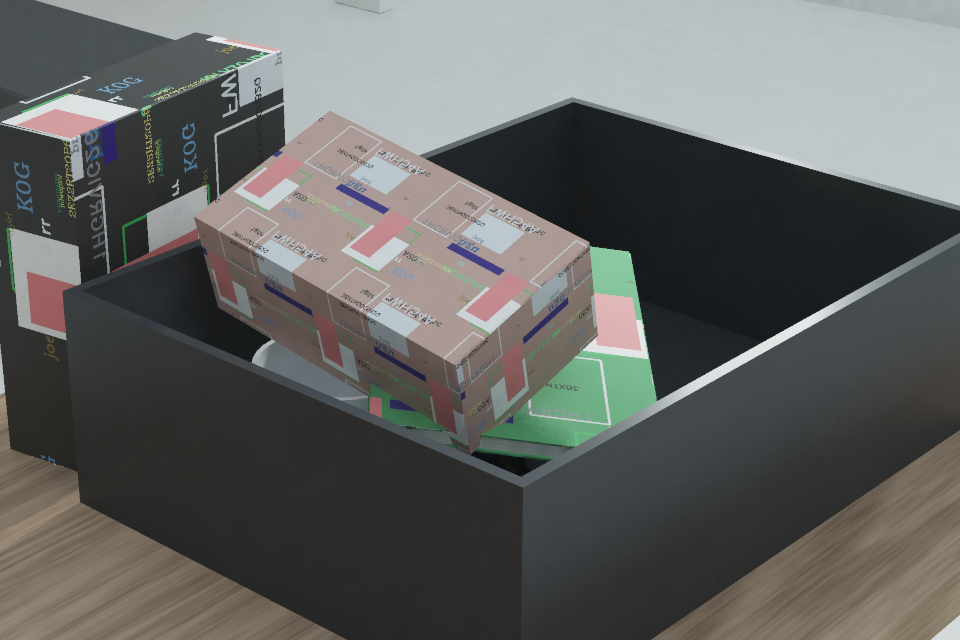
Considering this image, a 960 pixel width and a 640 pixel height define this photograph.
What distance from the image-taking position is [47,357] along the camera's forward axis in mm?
1131

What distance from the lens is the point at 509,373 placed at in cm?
101.0

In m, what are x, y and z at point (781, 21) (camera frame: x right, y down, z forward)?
(0.568, -0.562, 4.067)

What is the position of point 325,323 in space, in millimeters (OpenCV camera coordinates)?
(-74, 2, 1032)

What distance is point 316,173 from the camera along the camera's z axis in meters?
1.072

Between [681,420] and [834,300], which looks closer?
[681,420]

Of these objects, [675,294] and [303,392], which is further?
[675,294]

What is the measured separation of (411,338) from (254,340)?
21.5 cm

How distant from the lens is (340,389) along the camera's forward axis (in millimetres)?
1136

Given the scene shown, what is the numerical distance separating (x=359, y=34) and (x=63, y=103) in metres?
2.898

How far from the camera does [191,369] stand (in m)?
1.020

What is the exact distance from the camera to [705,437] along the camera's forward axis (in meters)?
0.992

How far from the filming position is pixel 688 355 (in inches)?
50.32

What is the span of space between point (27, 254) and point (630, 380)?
316mm

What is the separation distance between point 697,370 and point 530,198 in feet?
0.520

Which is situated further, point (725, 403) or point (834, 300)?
point (834, 300)

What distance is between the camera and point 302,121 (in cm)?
354.6
